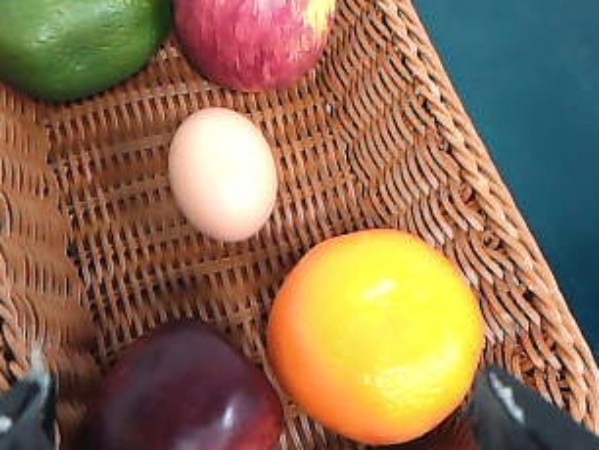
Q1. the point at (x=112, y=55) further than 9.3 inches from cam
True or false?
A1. true

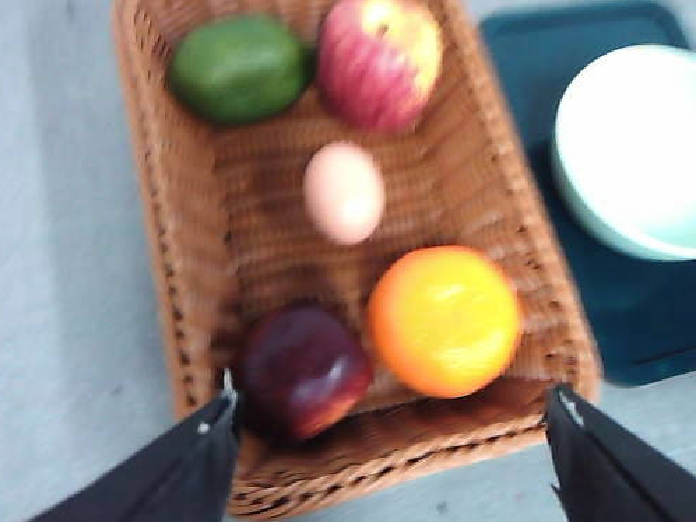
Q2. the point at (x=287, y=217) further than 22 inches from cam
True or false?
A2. false

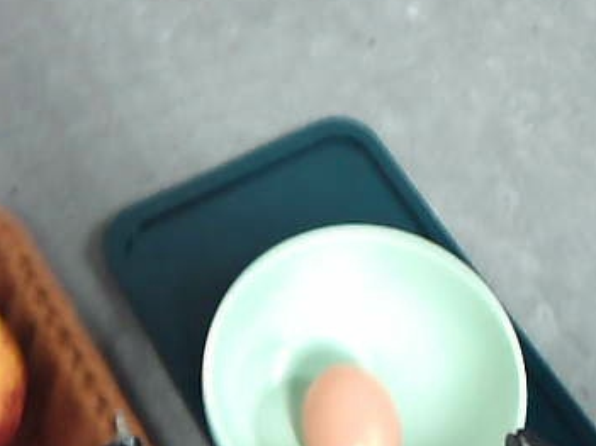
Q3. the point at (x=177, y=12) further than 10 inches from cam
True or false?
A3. true

